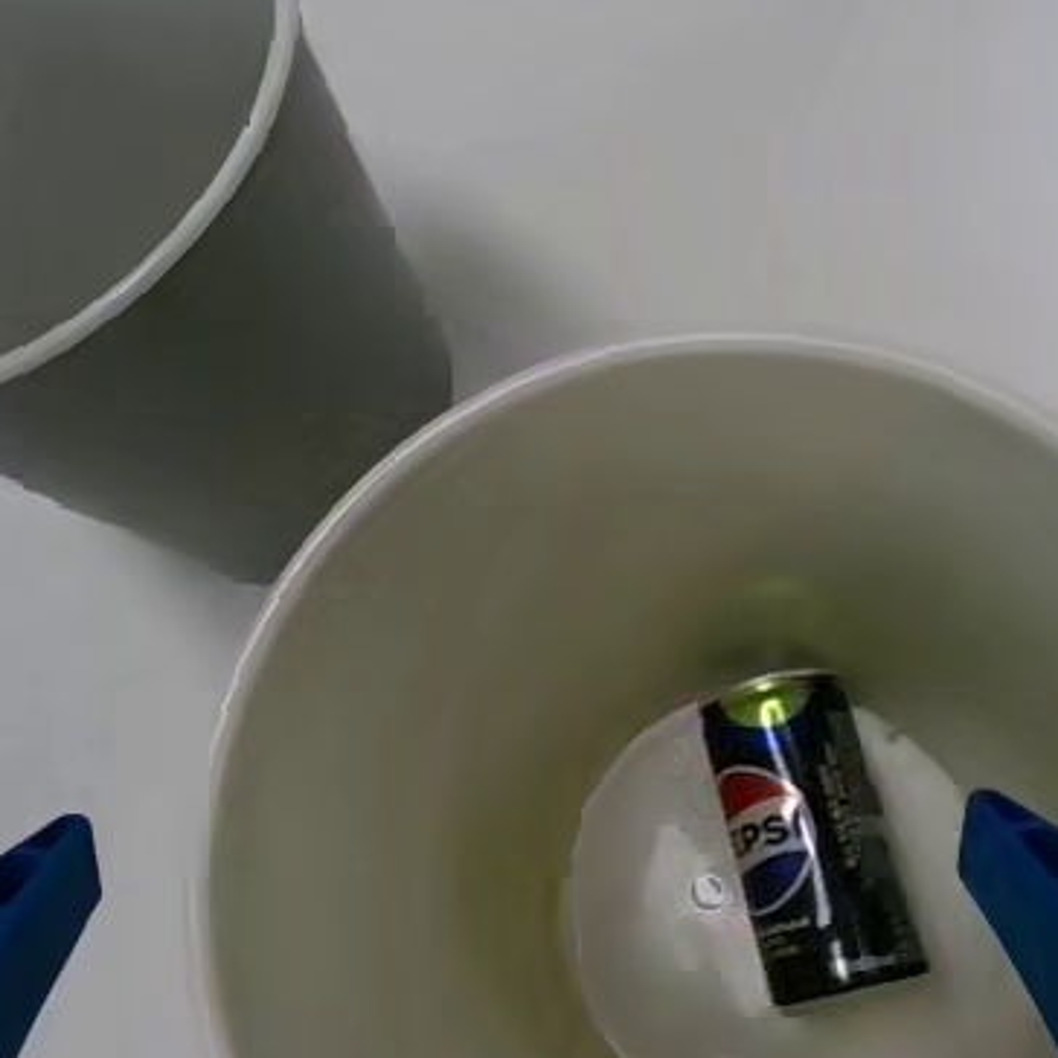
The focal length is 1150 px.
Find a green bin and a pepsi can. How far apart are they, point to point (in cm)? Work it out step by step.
Green bin: at (422, 797), depth ≈ 31.7 cm
Pepsi can: at (809, 841), depth ≈ 36.7 cm
Difference in the image plane ≈ 12.3 cm
Depth difference = 36.7 - 31.7 = 5.0 cm
Straight-line distance = √(difference in the image plane² + depth difference²) = √(12.3² + 5.0²) = 13.3 cm
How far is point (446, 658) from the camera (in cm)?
30.6
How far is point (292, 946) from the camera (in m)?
0.244
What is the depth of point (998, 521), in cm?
25.0
